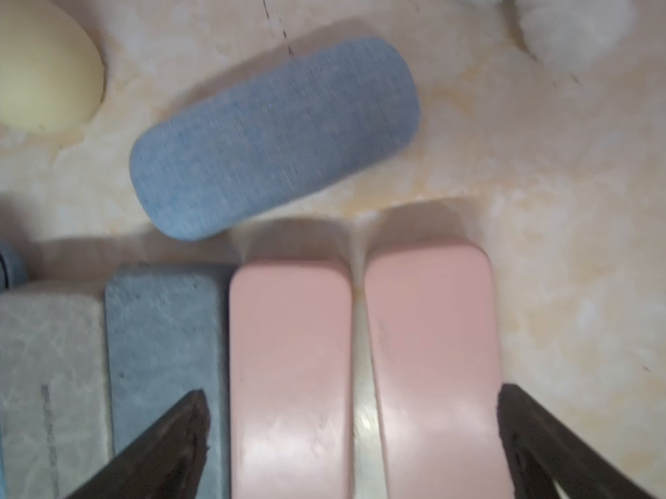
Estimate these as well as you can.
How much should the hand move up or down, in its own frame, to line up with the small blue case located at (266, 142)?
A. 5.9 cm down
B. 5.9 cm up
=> B
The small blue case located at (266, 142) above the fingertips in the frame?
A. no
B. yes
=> B
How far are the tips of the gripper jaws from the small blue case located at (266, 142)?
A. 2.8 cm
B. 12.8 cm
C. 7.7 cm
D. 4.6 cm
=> B
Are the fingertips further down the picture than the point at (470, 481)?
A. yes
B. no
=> B
